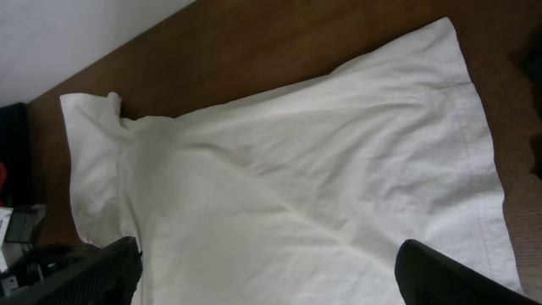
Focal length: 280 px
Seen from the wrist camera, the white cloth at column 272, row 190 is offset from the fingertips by 0.3 cm to the right.
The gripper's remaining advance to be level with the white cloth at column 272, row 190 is 21.3 cm.
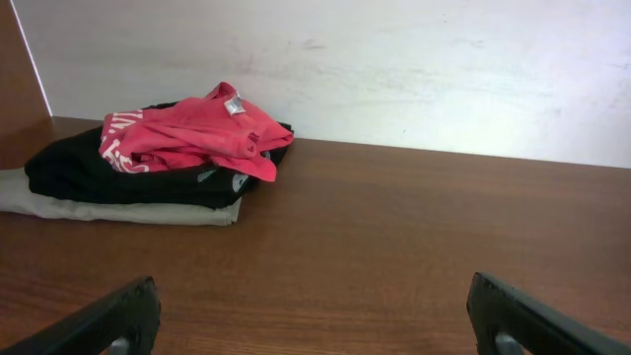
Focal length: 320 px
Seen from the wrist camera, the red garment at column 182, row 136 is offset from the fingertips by 16.7 cm to the left.
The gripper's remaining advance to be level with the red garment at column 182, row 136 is 31.1 cm.
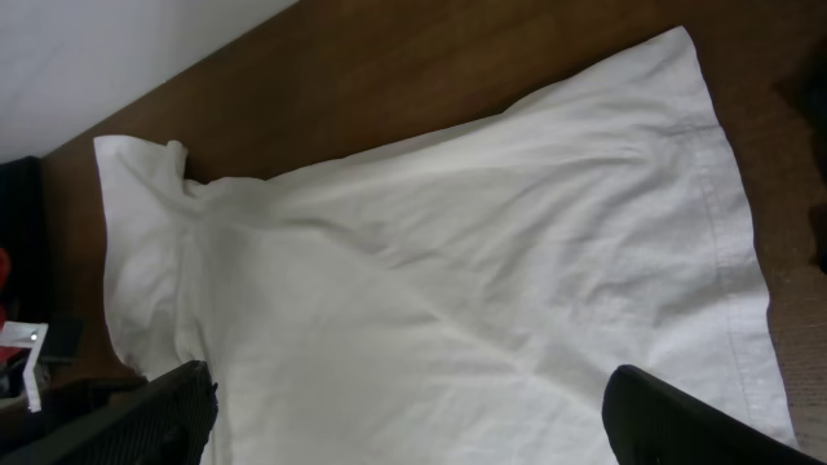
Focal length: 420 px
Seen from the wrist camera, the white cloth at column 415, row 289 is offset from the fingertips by 0.3 cm to the right.
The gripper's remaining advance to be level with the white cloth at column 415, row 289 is 21.3 cm.
